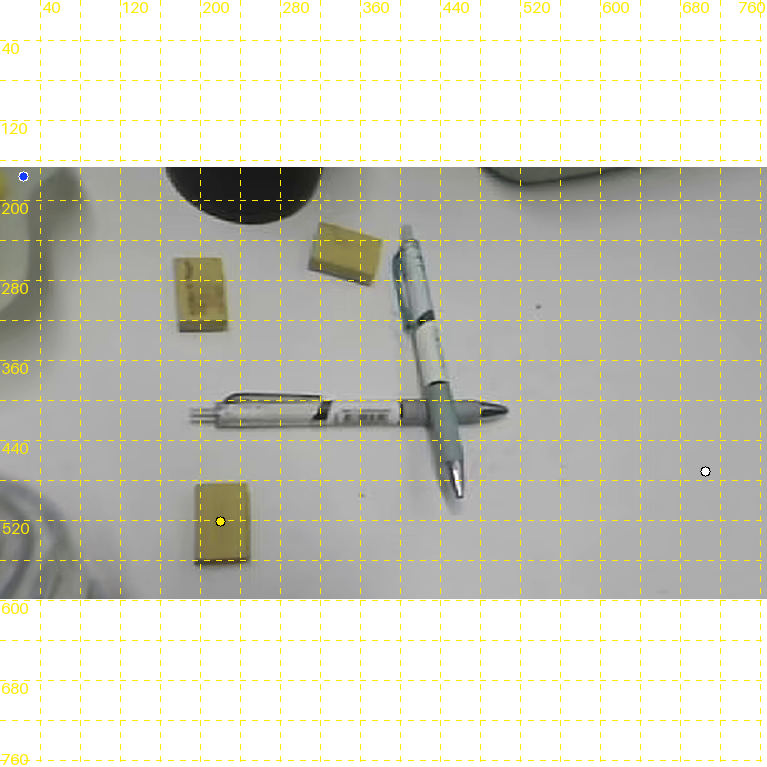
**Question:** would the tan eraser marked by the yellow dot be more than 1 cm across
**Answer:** yes

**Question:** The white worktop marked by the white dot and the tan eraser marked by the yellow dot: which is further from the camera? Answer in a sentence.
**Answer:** Of the white worktop marked by the white dot and the tan eraser marked by the yellow dot, the one farther from the camera is the white worktop.

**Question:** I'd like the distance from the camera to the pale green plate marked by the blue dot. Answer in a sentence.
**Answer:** Measured from the camera, the pale green plate marked by the blue dot is 34.2 cm away.

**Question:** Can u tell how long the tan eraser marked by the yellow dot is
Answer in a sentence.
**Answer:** From one end to the other, the tan eraser marked by the yellow dot is roughly 3.4 cm.

